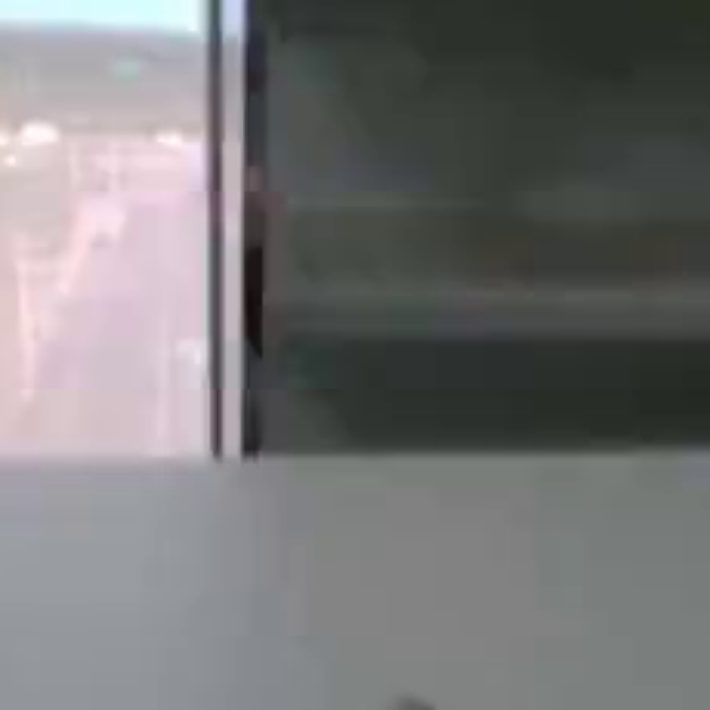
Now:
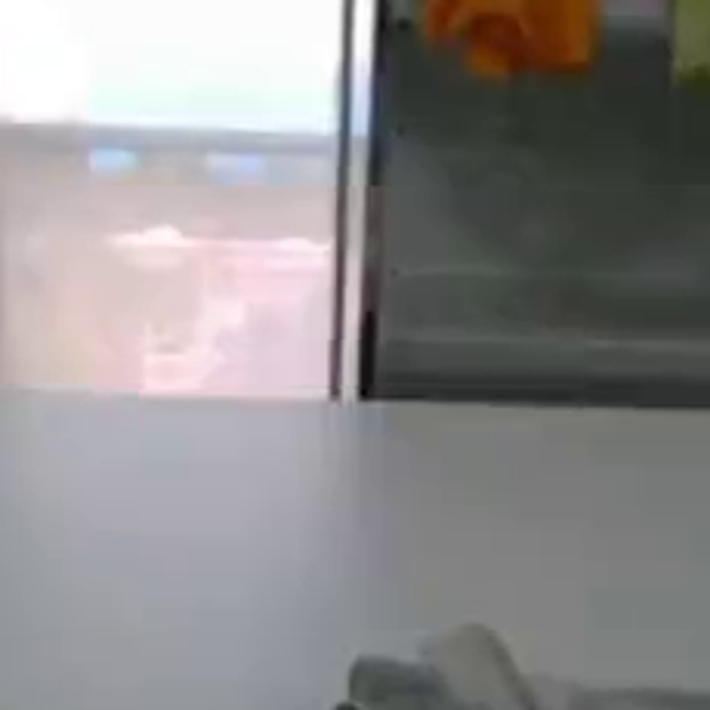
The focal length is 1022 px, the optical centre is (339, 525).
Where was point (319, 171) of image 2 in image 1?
[188, 69]
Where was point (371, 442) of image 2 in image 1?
[267, 554]
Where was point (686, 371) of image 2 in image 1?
[627, 327]
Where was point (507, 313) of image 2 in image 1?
[416, 255]
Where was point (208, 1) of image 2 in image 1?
out of view
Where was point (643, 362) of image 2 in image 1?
[578, 317]
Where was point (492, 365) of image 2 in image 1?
[403, 325]
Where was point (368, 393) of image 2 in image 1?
[256, 368]
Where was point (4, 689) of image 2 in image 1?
out of view
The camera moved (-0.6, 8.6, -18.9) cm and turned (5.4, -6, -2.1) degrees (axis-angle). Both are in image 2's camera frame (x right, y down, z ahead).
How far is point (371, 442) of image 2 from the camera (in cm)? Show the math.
Same point in image 1: (267, 554)
Lens distortion: small
Corrected for the turn = (267, 554) rotated by (-5.4, 6, 2.1) degrees = (371, 650)
Shift in y = 650 − 442 = 208 px
Pixels from centre = 650 − 525 = 125 px
Depth = (focal length × move down − pixels from centre × move ahead) ÷ shift = (1022 × 8.6 − 125 × (-18.9)) ÷ 208 = (8789.2 − (-2362.5)) ÷ 208 = 11151.7 ÷ 208 = 53.6 cm
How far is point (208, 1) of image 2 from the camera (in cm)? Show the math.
Same point in image 1: out of view, so can't triangulate
Estimated depth ≈ 155.4 cm
